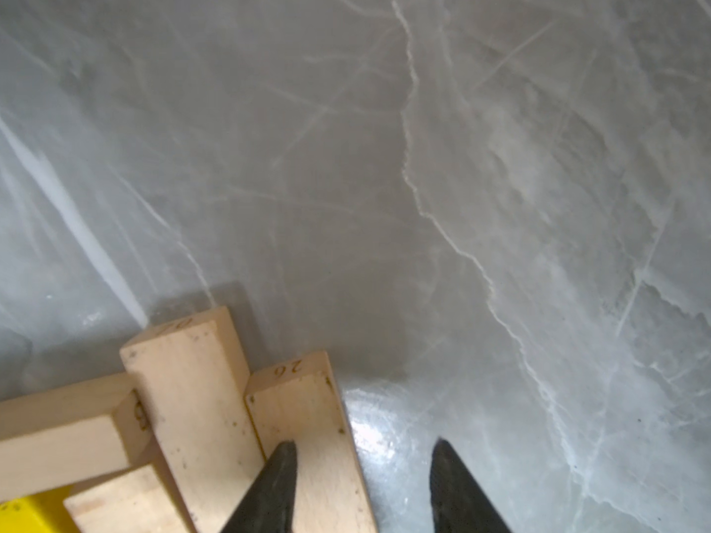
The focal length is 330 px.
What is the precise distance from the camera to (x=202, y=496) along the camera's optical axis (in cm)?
9.6

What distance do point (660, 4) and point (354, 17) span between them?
99 millimetres

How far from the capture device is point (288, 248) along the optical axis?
0.333 feet

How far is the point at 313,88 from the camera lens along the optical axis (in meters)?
0.095

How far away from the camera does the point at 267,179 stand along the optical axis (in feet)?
0.320

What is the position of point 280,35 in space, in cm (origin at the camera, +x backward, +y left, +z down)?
(-9.2, 2.0, -5.8)

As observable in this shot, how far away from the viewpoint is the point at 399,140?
101mm

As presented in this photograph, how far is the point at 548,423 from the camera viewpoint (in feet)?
0.415

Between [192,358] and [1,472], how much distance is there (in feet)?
0.152

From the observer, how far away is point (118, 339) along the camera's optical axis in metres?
0.099

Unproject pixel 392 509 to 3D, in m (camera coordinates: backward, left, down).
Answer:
(-0.123, -0.014, 0.085)

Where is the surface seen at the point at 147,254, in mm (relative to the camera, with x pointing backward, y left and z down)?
(-96, 59, -3)

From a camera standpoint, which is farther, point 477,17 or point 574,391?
point 574,391

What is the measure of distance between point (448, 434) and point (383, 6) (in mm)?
131

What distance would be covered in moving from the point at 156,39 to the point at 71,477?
104mm

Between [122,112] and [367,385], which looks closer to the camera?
[122,112]

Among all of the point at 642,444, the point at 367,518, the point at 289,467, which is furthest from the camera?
the point at 642,444

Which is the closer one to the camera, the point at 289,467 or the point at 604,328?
the point at 289,467

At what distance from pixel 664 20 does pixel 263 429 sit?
0.568 ft

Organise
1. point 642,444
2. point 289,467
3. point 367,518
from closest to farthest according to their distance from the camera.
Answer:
point 289,467 → point 367,518 → point 642,444

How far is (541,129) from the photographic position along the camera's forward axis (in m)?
0.107

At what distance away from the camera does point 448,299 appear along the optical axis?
0.112 metres

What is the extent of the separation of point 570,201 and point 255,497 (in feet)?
0.405
